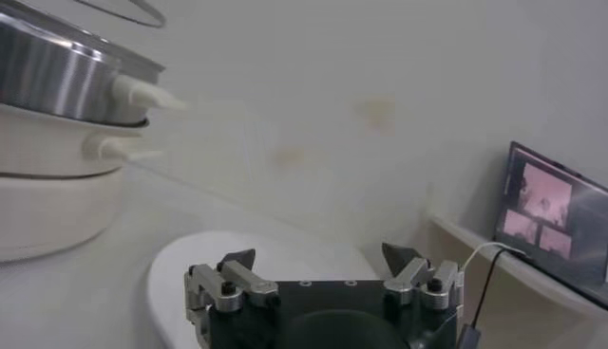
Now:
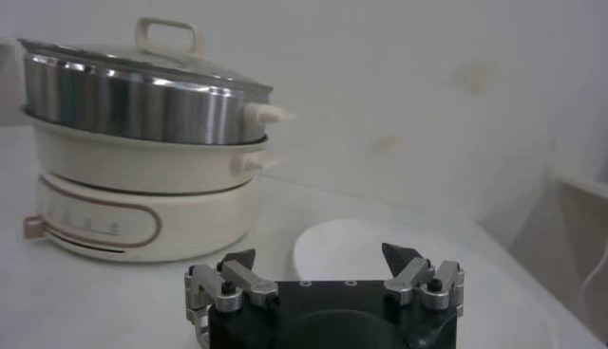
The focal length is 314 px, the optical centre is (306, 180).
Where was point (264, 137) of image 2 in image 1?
[143, 122]
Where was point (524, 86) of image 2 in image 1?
[417, 132]
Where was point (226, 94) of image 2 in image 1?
[96, 58]
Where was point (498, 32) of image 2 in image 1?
[403, 79]
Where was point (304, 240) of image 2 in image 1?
[173, 251]
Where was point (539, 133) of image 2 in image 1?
[421, 176]
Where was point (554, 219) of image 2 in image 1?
[422, 254]
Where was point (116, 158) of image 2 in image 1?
out of view
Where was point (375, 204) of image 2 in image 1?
[267, 219]
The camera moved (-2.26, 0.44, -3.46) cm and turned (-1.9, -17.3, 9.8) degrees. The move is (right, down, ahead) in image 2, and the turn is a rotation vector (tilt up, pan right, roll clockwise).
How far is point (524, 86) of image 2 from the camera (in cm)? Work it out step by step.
Match in image 1: (417, 132)
Lens distortion: small
With the camera's turn undone = (417, 132) rotated by (1.9, 17.3, -9.8) degrees = (528, 81)
Shift in y = 81 - 86 = -5 px, too small to triangulate
Depth: about 68.5 cm
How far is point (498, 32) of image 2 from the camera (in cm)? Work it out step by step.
Match in image 1: (403, 79)
Lens distortion: small
With the camera's turn undone = (403, 79) rotated by (1.9, 17.3, -9.8) degrees = (499, 25)
Shift in y = 25 - 32 = -7 px, too small to triangulate
Depth: about 67.0 cm
